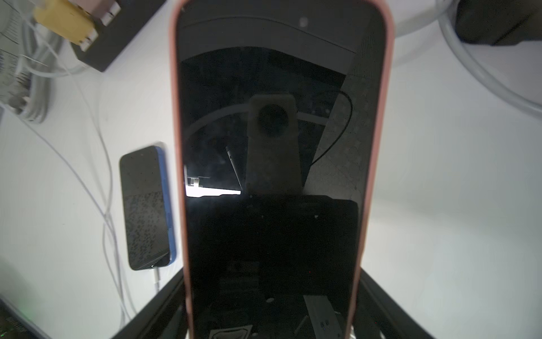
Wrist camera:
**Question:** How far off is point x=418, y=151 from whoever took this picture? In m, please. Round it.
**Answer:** Point x=418, y=151 sits 0.19 meters from the camera.

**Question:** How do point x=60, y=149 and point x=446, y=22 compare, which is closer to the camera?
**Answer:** Comparing point x=60, y=149 with point x=446, y=22, the nearer to the camera is point x=446, y=22.

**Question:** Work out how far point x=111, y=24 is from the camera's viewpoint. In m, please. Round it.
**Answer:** The distance from the camera to point x=111, y=24 is 0.28 meters.

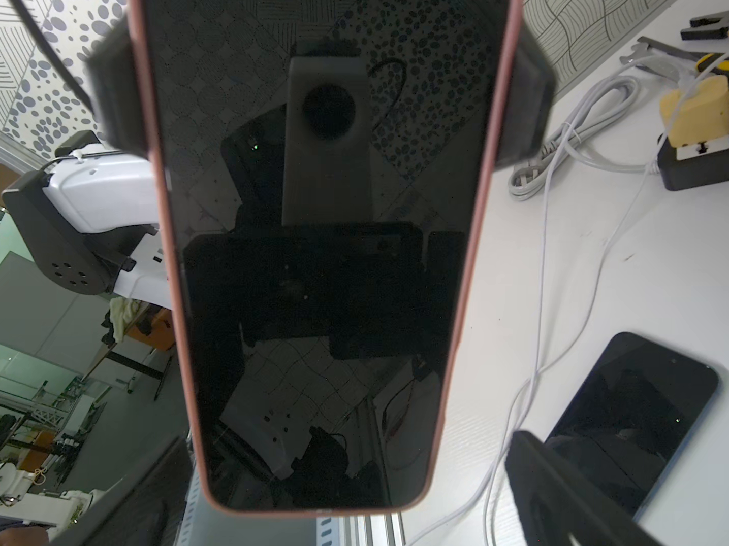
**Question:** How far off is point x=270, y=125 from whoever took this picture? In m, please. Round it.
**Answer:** Point x=270, y=125 sits 0.07 meters from the camera.

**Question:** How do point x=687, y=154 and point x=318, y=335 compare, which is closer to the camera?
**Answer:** Comparing point x=687, y=154 with point x=318, y=335, the nearer to the camera is point x=318, y=335.

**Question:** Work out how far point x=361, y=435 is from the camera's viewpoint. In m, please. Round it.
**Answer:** The distance from the camera to point x=361, y=435 is 0.10 meters.

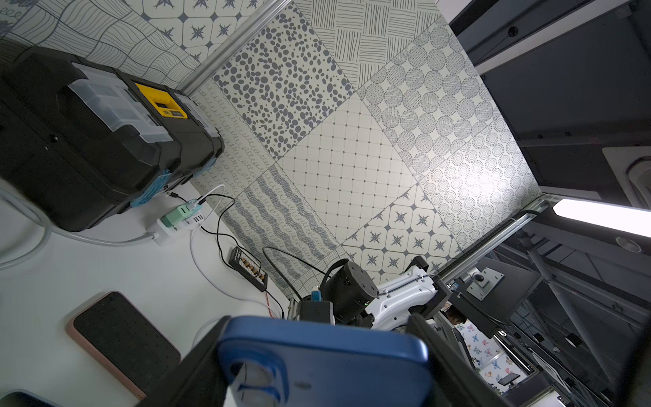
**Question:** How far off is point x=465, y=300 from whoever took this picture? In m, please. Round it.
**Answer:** Point x=465, y=300 sits 0.78 meters from the camera.

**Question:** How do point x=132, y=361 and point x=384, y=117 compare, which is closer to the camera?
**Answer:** Comparing point x=132, y=361 with point x=384, y=117, the nearer to the camera is point x=132, y=361.

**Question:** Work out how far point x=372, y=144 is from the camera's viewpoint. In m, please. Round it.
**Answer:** The distance from the camera to point x=372, y=144 is 0.73 meters.

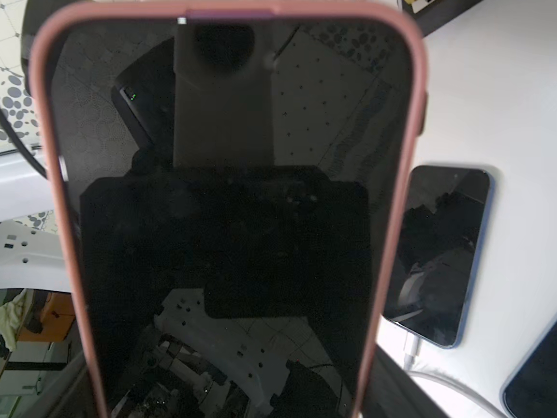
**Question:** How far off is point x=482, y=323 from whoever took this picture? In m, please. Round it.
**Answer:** Point x=482, y=323 sits 0.30 meters from the camera.

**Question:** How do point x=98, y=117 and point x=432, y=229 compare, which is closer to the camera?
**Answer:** Comparing point x=98, y=117 with point x=432, y=229, the nearer to the camera is point x=98, y=117.

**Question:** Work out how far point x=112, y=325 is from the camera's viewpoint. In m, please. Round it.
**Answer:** The distance from the camera to point x=112, y=325 is 0.08 meters.

